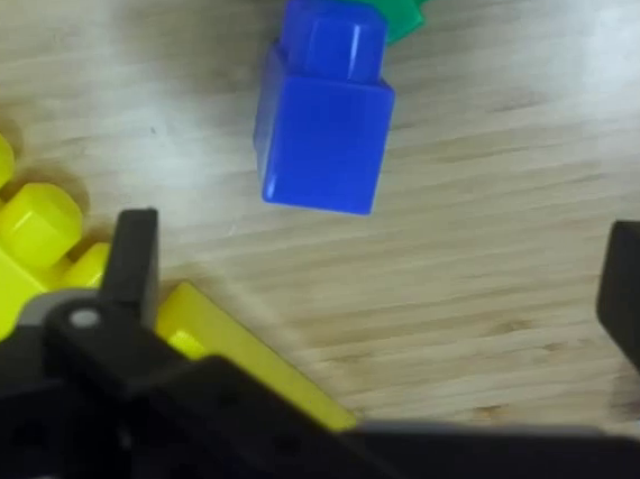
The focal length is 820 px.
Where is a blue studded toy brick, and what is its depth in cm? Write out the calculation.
Position in the image: (326, 97)
Edge pixels: (309, 207), (343, 0)
Size in the image = √((343 - 309)² + (207 - 0)²) = 210 px
True size ≈ 5.9 cm
Depth = focal length · true size / size in the image = 820 · 5.9 / 210 = 23.0 cm
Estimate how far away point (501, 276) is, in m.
0.31
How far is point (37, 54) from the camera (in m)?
0.28
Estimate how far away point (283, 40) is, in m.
0.25
